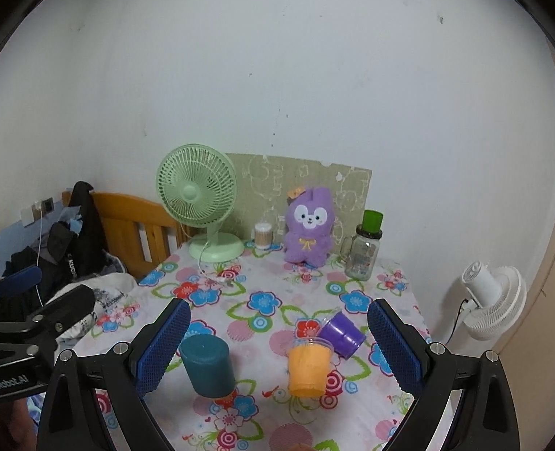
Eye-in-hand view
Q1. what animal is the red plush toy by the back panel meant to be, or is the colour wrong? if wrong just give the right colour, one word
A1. Purple

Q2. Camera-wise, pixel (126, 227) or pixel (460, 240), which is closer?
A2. Pixel (460, 240)

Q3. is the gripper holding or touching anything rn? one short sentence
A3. No, the gripper is open and not holding anything.

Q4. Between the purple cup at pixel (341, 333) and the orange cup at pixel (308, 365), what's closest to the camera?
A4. The orange cup

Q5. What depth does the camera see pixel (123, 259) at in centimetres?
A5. Around 88.3 centimeters

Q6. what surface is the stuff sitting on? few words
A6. table with a floral tablecloth

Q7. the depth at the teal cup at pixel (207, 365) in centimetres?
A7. Around 21.3 centimeters

